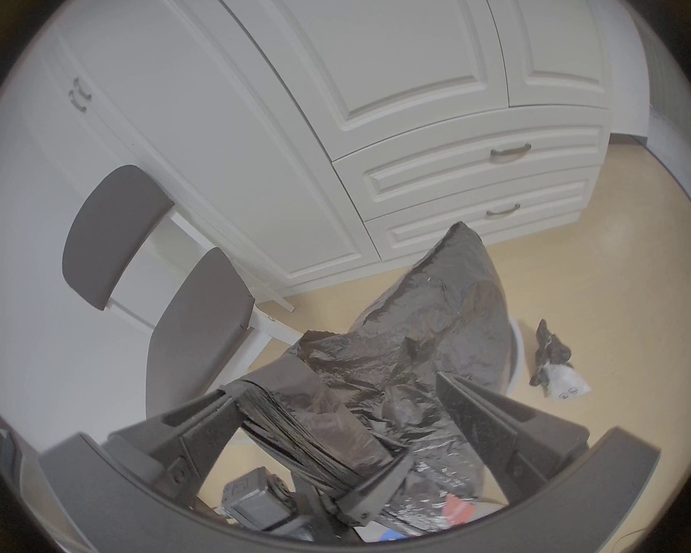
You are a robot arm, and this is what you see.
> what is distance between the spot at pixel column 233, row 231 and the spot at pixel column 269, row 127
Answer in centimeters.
About 32.8cm.
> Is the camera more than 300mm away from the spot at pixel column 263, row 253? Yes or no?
Yes.
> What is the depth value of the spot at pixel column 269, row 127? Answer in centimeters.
About 30.7cm.
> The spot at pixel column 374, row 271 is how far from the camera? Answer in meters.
About 0.706m.
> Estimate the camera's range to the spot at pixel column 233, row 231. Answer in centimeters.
About 52.5cm.
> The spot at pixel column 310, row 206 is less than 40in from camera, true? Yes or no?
Yes.
